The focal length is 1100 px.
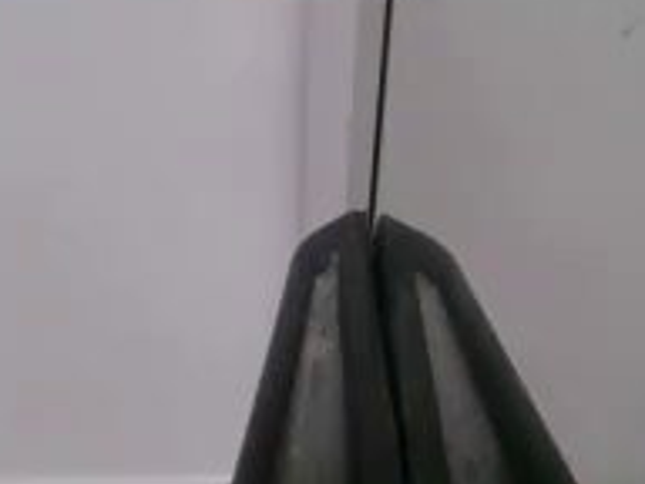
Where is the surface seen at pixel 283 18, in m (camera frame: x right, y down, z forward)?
(-0.029, -0.152, 0.754)

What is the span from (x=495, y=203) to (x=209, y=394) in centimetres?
59.0

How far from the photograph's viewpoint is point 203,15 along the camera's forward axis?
752mm

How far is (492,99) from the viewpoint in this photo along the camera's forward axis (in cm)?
43.6

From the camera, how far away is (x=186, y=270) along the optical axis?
35.65 inches

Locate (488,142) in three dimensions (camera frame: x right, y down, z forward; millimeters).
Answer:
(66, -40, 452)

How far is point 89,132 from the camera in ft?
2.65

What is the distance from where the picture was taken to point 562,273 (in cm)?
50.8

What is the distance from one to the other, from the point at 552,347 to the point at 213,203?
0.39m

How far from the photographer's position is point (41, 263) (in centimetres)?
88.9

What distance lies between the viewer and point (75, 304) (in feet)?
3.03

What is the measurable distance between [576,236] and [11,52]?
44.5cm

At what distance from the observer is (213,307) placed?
93.8 centimetres

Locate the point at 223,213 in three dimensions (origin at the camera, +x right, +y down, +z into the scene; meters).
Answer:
(-0.082, -0.022, 0.866)

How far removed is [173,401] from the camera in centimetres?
101.7
